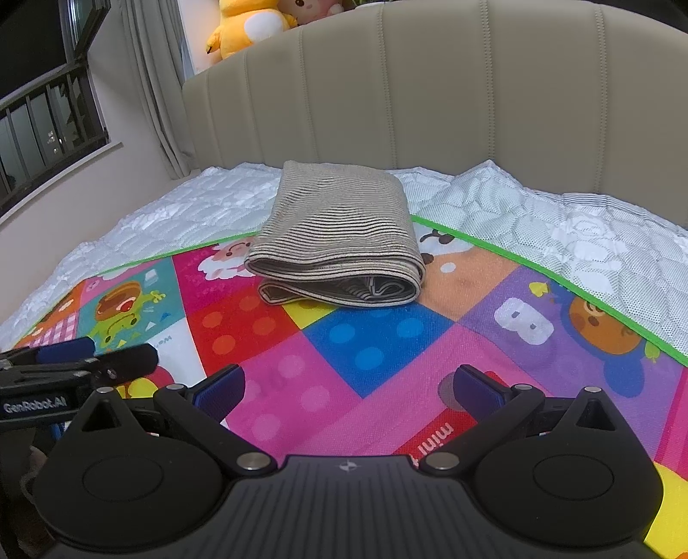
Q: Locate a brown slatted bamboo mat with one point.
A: Brown slatted bamboo mat not found
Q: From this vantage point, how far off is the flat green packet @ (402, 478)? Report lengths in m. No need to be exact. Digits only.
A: No flat green packet in view
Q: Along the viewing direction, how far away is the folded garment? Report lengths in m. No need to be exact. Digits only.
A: 0.29
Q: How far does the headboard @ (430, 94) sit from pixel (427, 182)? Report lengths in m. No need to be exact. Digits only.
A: 0.15
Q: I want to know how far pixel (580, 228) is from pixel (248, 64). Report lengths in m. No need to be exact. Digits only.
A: 0.76
